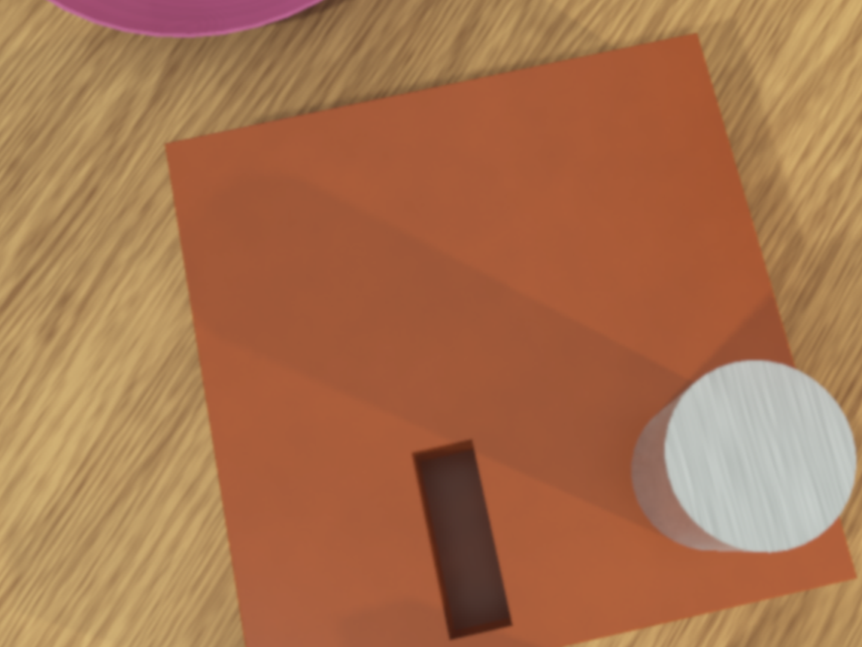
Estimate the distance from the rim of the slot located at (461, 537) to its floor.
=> 1.4 in
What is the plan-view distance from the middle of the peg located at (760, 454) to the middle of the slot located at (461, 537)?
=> 3.0 in
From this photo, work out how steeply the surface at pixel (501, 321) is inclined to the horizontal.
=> 0°
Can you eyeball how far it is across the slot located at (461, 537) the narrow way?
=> 0.7 in
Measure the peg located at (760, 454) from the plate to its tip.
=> 2.5 in
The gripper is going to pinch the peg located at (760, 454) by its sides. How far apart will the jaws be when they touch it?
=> 1.8 in
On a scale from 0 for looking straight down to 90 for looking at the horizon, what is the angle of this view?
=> 13°
